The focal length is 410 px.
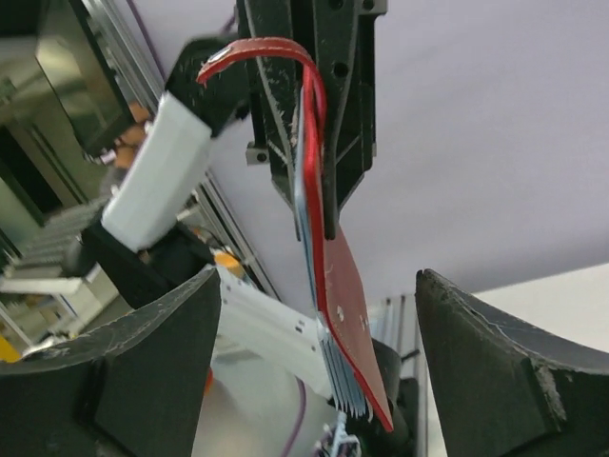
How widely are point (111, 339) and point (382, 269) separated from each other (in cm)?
70.9

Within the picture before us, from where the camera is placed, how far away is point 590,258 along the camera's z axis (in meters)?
0.646

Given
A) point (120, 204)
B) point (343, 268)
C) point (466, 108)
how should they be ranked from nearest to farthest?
point (343, 268) → point (120, 204) → point (466, 108)

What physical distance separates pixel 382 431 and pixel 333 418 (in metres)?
0.147

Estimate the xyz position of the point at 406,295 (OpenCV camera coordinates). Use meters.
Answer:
(0.195, 0.127, 0.772)

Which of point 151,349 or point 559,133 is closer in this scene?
point 151,349

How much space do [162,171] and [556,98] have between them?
53.0 cm

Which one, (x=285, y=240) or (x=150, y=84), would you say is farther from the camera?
(x=285, y=240)

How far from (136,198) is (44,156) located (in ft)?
16.799

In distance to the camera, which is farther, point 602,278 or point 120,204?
point 602,278

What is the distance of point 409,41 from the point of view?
57.5 cm

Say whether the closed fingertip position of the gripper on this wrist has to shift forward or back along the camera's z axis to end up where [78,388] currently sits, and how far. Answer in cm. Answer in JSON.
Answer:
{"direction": "back", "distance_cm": 8.5}

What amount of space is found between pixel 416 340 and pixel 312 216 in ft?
1.813

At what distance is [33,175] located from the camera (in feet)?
15.404

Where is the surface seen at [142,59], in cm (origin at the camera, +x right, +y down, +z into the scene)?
(-26.4, -27.6, 68.1)

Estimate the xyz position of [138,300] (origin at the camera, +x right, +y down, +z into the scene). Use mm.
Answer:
(-179, 78, 451)

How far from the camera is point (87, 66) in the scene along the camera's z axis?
1.939 feet

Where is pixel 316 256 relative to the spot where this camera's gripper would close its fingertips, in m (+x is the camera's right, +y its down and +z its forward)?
(0.000, -0.006, 0.012)

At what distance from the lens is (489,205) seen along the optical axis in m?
0.654

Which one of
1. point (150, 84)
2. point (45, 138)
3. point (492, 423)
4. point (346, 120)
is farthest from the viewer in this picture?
point (45, 138)

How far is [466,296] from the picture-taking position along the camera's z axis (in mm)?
111

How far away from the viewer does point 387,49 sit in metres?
0.588

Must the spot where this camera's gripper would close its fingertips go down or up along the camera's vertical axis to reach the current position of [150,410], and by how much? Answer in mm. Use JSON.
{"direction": "down", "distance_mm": 22}

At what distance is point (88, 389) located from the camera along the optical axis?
0.067m

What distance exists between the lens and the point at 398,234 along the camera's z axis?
2.376 feet

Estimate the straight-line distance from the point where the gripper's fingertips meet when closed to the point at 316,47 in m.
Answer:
0.114

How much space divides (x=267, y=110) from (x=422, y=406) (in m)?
0.473
